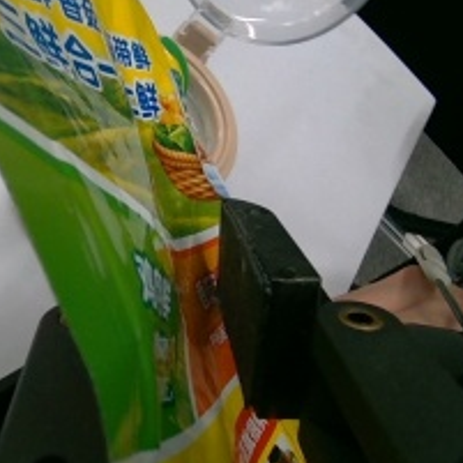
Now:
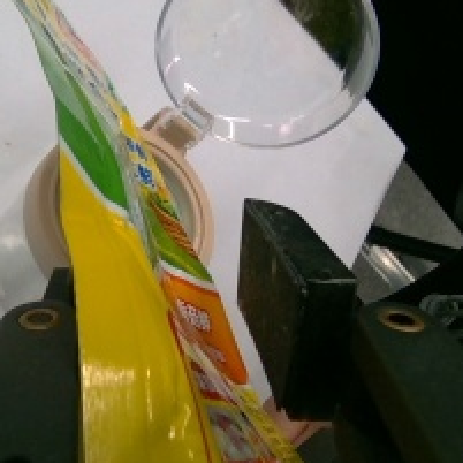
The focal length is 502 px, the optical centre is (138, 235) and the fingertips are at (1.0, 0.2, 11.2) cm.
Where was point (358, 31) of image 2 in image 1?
out of view
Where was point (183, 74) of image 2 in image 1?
out of view
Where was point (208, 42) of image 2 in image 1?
out of view
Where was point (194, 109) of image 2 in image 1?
[212, 12]
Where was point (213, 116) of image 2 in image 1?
[229, 16]
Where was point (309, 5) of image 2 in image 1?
out of view
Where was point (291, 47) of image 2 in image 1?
out of view
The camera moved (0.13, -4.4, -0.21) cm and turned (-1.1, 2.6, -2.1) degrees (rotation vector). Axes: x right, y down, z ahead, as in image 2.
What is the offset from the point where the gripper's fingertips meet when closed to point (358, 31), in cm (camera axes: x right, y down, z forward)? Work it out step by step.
Same point in image 1: out of view, so can't triangulate
Depth ≈ 16.8 cm
Right of the camera = (x - centre x) * depth / focal length = (358 - 138) * 16.8 / 502 = 7.4 cm
Down from the camera = (y - centre y) * depth / focal length = (31 - 235) * 16.8 / 502 = -6.8 cm
Offset = (right, down, depth) - fingertips = (7.4, -6.8, 16.8) - (1.0, 0.2, 11.2) = (6.4, -7.0, 5.6) cm
Between the fingers? no
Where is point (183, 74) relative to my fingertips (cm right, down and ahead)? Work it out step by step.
Same point in image 1: out of view, so can't triangulate
Depth ≈ 19.9 cm
Right of the camera = (x - centre x) * depth / focal length = (183 - 138) * 19.9 / 502 = 1.8 cm
Down from the camera = (y - centre y) * depth / focal length = (74 - 235) * 19.9 / 502 = -6.4 cm
Offset = (right, down, depth) - fingertips = (1.8, -6.4, 19.9) - (1.0, 0.2, 11.2) = (0.8, -6.6, 8.7) cm
Between the fingers? no
